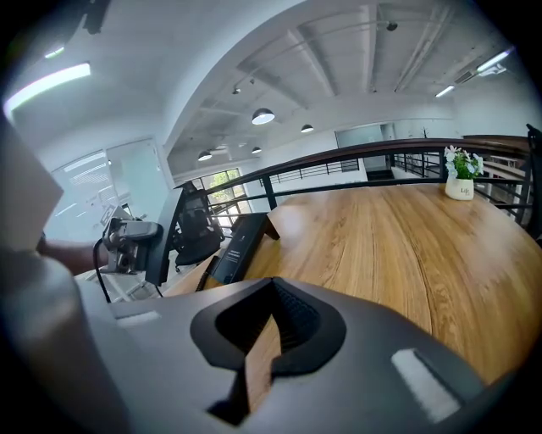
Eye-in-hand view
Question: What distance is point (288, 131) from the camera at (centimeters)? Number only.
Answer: 460.9

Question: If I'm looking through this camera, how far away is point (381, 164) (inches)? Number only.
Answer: 154.9

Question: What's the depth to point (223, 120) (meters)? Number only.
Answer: 3.449

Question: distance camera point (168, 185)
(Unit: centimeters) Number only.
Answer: 183.8

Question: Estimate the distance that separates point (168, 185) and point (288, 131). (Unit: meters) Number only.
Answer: 4.659

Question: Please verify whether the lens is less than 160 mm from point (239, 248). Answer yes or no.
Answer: no

